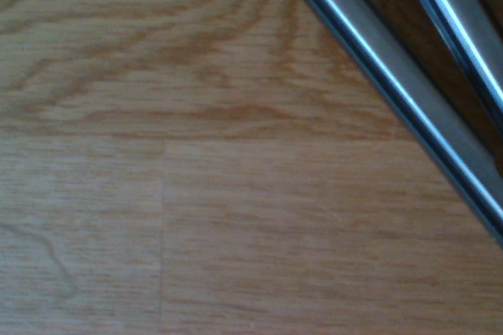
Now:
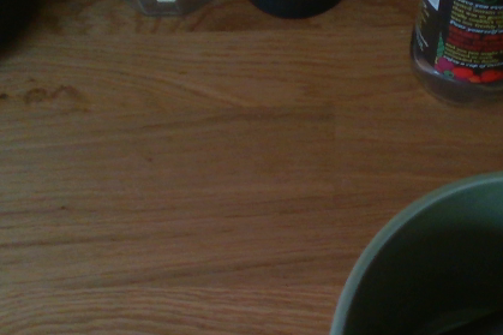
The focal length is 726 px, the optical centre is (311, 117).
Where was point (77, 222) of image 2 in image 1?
out of view
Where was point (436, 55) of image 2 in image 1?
out of view
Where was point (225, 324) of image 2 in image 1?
out of view
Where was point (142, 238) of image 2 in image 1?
out of view
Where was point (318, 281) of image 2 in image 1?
out of view
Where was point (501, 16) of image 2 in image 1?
out of view
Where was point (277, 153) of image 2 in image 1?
out of view
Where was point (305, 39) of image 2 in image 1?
out of view
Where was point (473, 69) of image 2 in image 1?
out of view
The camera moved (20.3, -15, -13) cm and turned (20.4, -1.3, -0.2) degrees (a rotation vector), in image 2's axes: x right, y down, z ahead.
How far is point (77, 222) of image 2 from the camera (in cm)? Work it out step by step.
Same point in image 1: out of view, so can't triangulate
Estimated depth ≈ 39.3 cm
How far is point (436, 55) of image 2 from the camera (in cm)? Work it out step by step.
Same point in image 1: out of view, so can't triangulate
Estimated depth ≈ 36.4 cm
